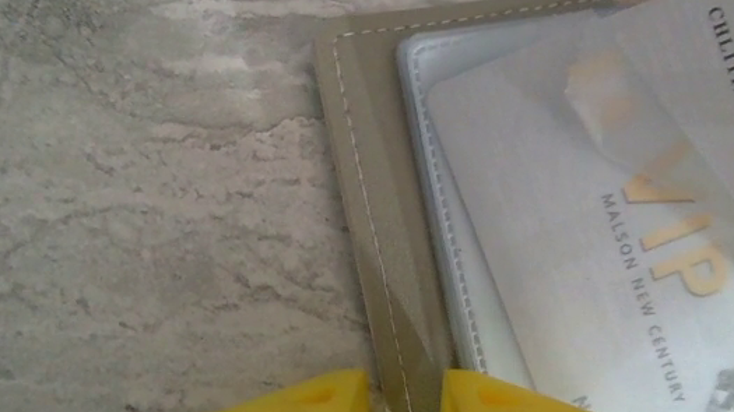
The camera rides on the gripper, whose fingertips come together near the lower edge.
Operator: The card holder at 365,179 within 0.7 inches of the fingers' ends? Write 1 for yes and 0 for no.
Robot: 0
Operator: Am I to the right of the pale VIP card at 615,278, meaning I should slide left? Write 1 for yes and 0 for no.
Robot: 0
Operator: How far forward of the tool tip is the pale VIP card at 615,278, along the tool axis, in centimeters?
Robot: 1.1 centimeters.
